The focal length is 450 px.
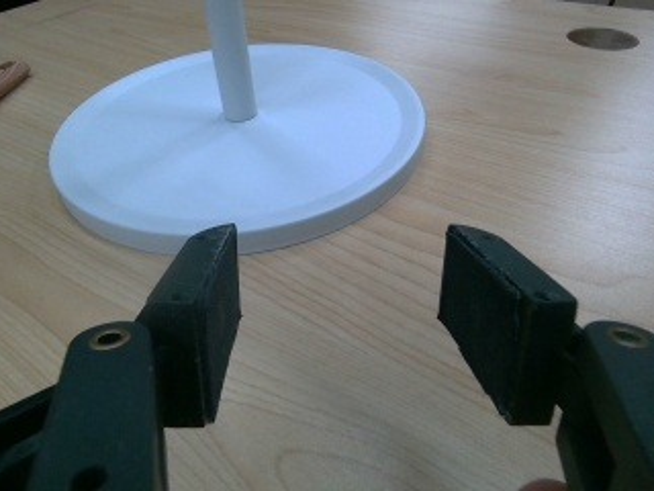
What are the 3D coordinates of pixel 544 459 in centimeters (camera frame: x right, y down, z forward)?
(6.2, 6.0, 12.6)

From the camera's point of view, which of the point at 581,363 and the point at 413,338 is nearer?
the point at 581,363

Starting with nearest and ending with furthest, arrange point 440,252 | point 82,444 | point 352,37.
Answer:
point 82,444 < point 440,252 < point 352,37

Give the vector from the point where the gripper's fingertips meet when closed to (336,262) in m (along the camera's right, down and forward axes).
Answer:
(-0.002, 0.001, 0.071)

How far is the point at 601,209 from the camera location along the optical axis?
0.202 metres

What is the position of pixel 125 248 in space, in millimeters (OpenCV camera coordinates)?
(-89, 1, 193)

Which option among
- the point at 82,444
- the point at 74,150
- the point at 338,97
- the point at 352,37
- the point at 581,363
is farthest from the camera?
the point at 352,37

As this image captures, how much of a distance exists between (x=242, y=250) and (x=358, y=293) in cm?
5.3

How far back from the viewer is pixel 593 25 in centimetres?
36.8

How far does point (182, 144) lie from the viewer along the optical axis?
237mm

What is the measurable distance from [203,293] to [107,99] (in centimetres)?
25.5

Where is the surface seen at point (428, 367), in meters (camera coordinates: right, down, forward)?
(0.034, 0.040, 0.148)

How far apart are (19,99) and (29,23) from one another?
0.621 feet

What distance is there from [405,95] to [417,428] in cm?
19.5

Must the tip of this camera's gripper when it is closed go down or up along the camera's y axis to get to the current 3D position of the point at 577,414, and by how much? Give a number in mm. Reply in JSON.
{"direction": "down", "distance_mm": 20}

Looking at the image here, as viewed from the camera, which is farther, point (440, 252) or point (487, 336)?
point (440, 252)

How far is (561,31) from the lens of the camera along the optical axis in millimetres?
360

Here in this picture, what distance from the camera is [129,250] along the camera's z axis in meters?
0.192

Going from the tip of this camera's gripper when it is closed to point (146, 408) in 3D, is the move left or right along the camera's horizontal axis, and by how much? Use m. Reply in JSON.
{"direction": "left", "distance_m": 0.028}

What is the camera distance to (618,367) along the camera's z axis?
0.062 m

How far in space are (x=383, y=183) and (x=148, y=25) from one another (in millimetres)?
336

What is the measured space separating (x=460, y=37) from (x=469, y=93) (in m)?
0.100

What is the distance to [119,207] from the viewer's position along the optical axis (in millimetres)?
198

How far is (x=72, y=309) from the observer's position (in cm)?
17.0

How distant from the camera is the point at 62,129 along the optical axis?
0.814ft

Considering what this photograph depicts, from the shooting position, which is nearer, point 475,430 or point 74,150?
point 475,430

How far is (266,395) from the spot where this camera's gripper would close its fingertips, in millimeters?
57
